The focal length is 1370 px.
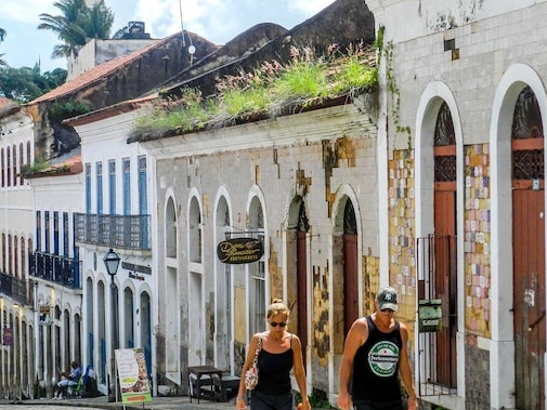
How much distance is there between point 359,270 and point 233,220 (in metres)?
5.53

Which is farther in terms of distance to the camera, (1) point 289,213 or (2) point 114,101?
(2) point 114,101

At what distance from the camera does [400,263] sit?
47.9 ft

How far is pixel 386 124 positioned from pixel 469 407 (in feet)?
11.3

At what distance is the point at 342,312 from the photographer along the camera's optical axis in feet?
55.3

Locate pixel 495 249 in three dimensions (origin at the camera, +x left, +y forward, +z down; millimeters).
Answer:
(-1981, 12233, 396)

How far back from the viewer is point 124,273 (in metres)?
29.6

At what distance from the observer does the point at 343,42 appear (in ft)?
77.0

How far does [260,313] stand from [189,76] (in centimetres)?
1156

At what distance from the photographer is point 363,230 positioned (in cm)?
1581

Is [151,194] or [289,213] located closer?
[289,213]

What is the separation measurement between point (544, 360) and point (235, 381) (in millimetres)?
9230

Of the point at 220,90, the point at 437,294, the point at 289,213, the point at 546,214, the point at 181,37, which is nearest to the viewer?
the point at 546,214

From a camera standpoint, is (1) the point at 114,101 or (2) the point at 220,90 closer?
(2) the point at 220,90

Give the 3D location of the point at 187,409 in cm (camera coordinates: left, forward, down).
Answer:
(115, 1846, 276)

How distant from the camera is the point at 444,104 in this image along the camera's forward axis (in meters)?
13.5

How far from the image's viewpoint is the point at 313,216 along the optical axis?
17.6 m

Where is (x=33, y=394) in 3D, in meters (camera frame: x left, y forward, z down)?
(7.09, 40.27, 5.59)

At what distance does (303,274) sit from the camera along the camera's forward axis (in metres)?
18.5

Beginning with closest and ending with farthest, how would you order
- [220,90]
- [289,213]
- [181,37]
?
[289,213] < [220,90] < [181,37]

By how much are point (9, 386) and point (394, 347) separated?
36698mm

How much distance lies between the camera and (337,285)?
16.9 metres

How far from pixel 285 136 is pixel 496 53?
6.48m
